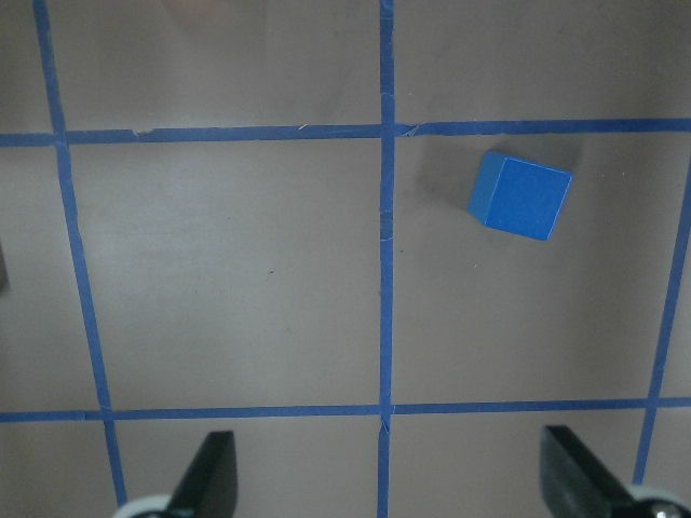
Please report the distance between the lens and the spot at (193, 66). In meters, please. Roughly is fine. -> Around 0.36 meters.
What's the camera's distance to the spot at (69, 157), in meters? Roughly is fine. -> Around 0.38 meters.
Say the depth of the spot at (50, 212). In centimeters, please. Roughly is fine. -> Around 39 centimeters.
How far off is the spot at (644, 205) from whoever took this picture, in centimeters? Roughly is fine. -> Around 39 centimeters.
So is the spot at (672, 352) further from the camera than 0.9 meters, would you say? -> No.
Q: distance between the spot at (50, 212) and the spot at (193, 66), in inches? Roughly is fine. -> Around 6 inches.
